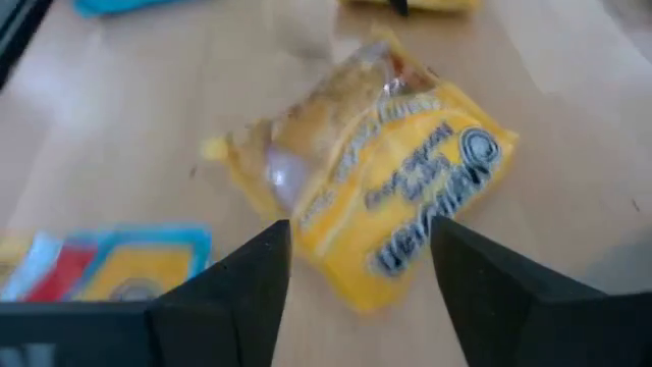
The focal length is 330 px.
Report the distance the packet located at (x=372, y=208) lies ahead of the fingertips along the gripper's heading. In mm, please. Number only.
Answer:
41
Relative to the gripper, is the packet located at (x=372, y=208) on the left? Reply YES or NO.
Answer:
NO
